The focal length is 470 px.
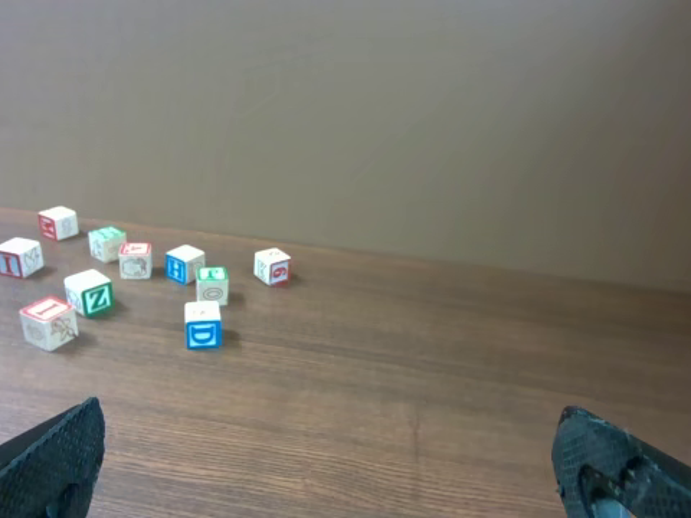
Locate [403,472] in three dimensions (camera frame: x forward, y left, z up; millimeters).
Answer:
(309, -38, -141)

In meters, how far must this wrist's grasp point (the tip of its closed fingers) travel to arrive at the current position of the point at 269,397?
0.28

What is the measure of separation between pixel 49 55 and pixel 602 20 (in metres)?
0.63

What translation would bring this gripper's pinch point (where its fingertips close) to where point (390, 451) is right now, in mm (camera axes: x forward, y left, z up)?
(230, -35, -99)

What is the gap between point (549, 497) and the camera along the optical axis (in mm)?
306

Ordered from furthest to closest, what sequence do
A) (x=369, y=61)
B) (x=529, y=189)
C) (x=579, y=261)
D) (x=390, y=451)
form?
(x=579, y=261) → (x=529, y=189) → (x=369, y=61) → (x=390, y=451)

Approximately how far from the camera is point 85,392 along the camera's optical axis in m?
0.34

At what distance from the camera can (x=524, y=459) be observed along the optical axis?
0.33 meters

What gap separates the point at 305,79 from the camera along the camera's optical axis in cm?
54.1

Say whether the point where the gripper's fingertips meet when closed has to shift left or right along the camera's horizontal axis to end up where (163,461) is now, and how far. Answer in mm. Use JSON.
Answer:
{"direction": "left", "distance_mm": 113}

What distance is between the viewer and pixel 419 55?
20.74 inches

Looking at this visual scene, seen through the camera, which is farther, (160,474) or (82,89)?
(82,89)

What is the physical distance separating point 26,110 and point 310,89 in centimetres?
35.7

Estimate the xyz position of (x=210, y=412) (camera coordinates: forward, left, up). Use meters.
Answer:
(0.336, 0.098, -0.111)

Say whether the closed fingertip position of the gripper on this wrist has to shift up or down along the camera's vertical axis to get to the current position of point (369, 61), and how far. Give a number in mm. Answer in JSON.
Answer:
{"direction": "up", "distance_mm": 260}

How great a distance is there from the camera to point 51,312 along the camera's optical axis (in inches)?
14.55

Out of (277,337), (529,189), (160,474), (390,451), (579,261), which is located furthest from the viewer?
(579,261)

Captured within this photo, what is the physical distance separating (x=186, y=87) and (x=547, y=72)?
0.42 m

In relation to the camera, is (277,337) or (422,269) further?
(422,269)

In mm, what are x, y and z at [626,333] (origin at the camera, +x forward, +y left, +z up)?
(510, -303, -80)

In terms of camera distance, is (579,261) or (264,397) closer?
(264,397)

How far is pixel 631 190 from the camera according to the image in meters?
0.59

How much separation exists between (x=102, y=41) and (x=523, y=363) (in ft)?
1.88

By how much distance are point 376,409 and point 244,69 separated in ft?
1.33

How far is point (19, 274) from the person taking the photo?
467mm

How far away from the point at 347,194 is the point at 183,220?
225 millimetres

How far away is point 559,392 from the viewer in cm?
40.4
